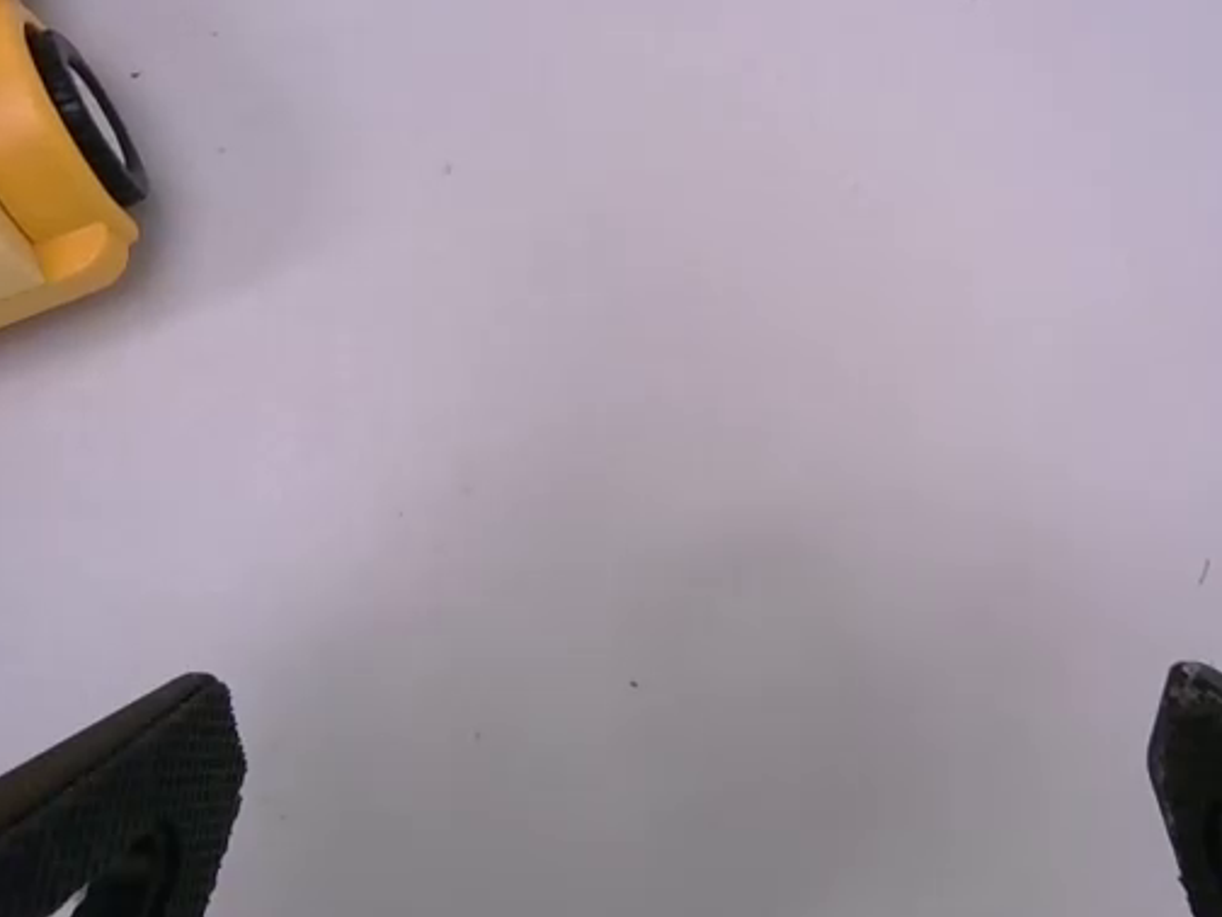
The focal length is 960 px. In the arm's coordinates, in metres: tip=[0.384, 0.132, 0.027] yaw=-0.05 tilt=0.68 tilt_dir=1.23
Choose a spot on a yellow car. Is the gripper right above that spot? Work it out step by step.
Yellow car: pixel (30, 180)
Spot straight below the gripper: (607, 662)
Gap right in the picture ≈ -0.083 m
Gap up in the picture ≈ 0.068 m
Picture right, in the arm's axes = (cos(yaw), sin(yaw)) = (cos(-0.05), sin(-0.05)) = (0.999, -0.050)
Picture up, in the arm's axes = (-sin(yaw), cos(yaw)) = (0.050, 0.999)
Move = gap right * picture right + gap up * picture up = -0.083 * (0.999, -0.050) + 0.068 * (0.050, 0.999) = (-0.080, 0.072) m
Target = tip + move = (0.384, 0.132) + (-0.080, 0.072) = (0.304, 0.204) m
Length of the move = sqrt((-0.080)^2 + 0.072^2) = 0.108 m
Lined up (within 0.02 m)? 0.108 >= 0.02, so no
